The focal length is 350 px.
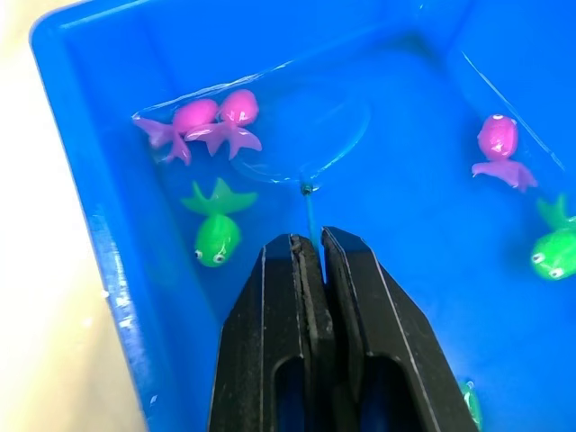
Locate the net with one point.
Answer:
(302, 144)

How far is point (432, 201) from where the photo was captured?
6.82 inches

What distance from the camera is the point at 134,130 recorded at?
0.184 metres

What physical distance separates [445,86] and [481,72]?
20mm

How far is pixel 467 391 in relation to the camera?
0.139 meters

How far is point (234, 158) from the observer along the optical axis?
18.2cm

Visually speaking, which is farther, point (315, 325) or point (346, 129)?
point (346, 129)

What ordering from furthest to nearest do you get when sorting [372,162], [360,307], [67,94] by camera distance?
[372,162] > [67,94] > [360,307]

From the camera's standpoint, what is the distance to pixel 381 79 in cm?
20.1

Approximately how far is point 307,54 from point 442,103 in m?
0.081

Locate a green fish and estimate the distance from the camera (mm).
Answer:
(216, 236), 155 mm

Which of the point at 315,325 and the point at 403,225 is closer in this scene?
the point at 315,325

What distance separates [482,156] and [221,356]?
0.175m

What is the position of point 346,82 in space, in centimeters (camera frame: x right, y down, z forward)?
(3.3, -7.5, 20.0)

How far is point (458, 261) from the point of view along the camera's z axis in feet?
0.532

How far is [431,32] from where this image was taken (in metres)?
0.204

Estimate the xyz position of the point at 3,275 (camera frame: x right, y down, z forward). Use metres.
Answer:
(-0.151, 0.033, 0.184)

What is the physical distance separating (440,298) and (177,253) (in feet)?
0.387

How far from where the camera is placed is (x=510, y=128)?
17.3cm
